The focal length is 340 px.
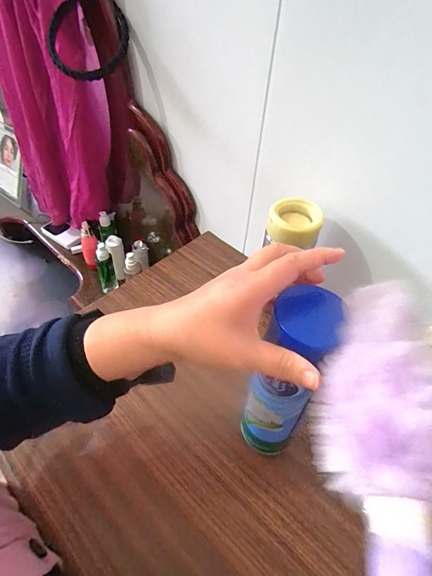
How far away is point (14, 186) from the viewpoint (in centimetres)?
118.3

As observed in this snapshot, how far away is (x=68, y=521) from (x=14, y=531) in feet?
0.459

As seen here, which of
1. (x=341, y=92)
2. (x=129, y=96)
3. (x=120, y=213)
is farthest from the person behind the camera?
(x=120, y=213)

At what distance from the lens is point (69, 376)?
11.23 inches

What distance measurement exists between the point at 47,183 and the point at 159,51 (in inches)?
21.78

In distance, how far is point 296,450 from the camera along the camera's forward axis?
17.33 inches

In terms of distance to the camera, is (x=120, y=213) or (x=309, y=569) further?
(x=120, y=213)

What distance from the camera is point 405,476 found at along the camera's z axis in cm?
19.6

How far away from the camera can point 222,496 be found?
40.4 cm

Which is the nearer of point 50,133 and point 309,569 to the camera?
point 309,569

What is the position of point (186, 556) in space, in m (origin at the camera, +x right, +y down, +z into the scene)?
(-0.032, 0.272, 0.367)

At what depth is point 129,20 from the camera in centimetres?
56.4

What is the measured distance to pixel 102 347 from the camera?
0.889 ft

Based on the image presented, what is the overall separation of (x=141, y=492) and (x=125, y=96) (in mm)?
658

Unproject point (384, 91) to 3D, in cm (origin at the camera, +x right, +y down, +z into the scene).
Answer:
(22.8, -26.9, 47.5)

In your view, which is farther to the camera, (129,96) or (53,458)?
(129,96)

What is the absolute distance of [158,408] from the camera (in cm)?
45.9

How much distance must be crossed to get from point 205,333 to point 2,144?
4.038 ft

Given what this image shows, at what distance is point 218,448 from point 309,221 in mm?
307

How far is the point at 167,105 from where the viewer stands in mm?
641

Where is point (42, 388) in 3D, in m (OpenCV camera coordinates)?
(-0.146, 0.084, 0.284)

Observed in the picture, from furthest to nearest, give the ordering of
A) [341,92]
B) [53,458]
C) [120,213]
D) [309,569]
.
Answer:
[120,213] → [341,92] → [53,458] → [309,569]

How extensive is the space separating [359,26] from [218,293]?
1.314 feet
